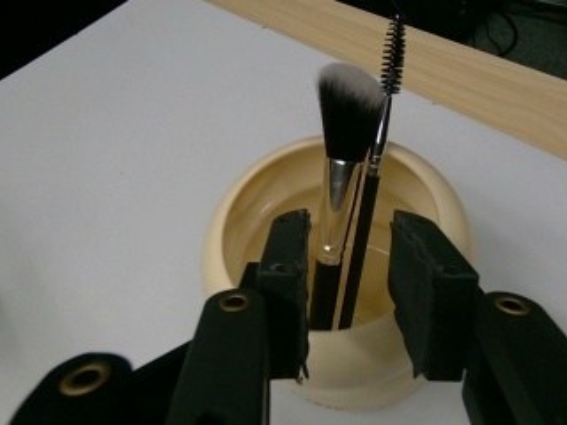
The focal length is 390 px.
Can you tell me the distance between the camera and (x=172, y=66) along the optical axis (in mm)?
383

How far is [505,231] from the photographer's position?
0.22 m

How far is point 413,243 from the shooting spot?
0.280 ft

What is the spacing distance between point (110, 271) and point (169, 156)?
0.330ft

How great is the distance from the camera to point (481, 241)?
219mm

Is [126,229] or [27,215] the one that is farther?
[27,215]

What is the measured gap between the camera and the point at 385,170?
16.1 cm

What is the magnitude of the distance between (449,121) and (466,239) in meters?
0.17

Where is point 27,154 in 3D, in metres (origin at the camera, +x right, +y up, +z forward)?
(-0.229, 0.052, 0.360)

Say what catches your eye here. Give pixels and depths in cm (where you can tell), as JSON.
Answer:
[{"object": "fluffy makeup brush", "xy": [349, 107], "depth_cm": 13.5}, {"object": "thin black spoolie wand", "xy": [392, 45]}]

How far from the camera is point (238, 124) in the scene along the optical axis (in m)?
0.32

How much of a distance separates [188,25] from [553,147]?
36.7 cm

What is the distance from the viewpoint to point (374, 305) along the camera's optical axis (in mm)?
208

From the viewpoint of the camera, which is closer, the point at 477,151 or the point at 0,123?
the point at 477,151

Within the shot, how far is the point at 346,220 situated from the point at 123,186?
0.22m

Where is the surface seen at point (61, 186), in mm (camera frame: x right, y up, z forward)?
(-182, 21, 328)

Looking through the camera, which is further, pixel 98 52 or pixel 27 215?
pixel 98 52

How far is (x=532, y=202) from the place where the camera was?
225 mm
